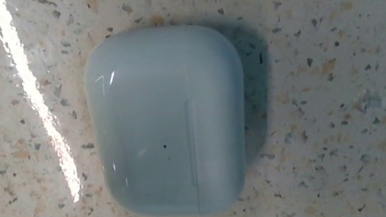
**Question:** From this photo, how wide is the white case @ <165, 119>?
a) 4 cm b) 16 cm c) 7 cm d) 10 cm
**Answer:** a) 4 cm

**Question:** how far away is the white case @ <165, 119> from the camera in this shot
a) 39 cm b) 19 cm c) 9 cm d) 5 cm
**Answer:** c) 9 cm

